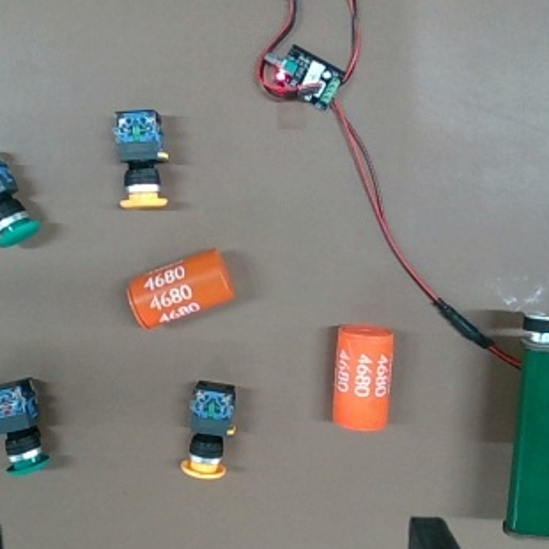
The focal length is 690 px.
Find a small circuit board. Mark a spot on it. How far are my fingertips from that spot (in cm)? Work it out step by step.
Where the fingertips would meet: at (210, 536), depth: about 16.4 cm
Small circuit board: at (305, 73), depth: about 55.6 cm
Ahead = object depth - fingertip depth = 55.6 - 16.4 = 39.2 cm
Right of the fingertips: about 5.2 cm
Down from the fingertips: about -22.7 cm
Straight-line distance = sqrt(ahead^2 + right^2 + down^2) = sqrt(39.2^2 + 5.2^2 + (-22.7)^2) = 45.6 cm
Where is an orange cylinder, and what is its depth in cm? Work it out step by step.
Location: (190, 286)
Opposite edges: (132, 307), (227, 272)
Span in the image = sqrt((227 - 132)^2 + (307 - 272)^2) = 101 px
True span: about 8.2 cm
Depth = focal length * true span / span in the image = 690 * 8.2 / 101 = 56.0 cm
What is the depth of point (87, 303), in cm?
60.2
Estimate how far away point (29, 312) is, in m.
0.604
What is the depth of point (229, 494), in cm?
62.0
